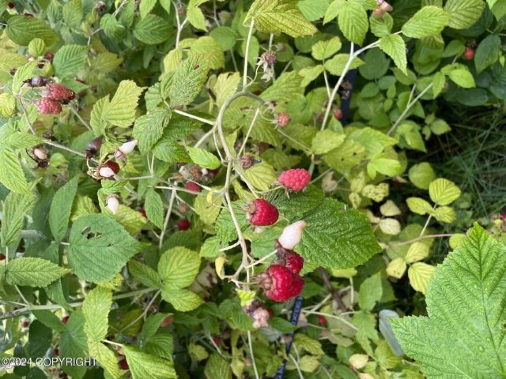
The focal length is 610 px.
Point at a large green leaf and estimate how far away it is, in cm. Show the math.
Position in the image: (337, 236)
Opposite edges: (304, 228), (380, 247)
Apparent size = √((380 - 304)² + (247 - 228)²) = 78 px
Real size ≈ 4.3 cm
Depth = focal length × real size / apparent size = 610 × 4.3 / 78 = 33.6 cm
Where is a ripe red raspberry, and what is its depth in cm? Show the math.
Position in the image: (280, 283)
Opposite edges: (258, 277), (301, 289)
Apparent size = √((301 - 258)² + (289 - 277)²) = 45 px
Real size ≈ 2.1 cm
Depth = focal length × real size / apparent size = 610 × 2.1 / 45 = 28.5 cm
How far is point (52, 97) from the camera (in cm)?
39.6
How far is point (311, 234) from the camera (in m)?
0.34
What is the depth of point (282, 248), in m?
0.30
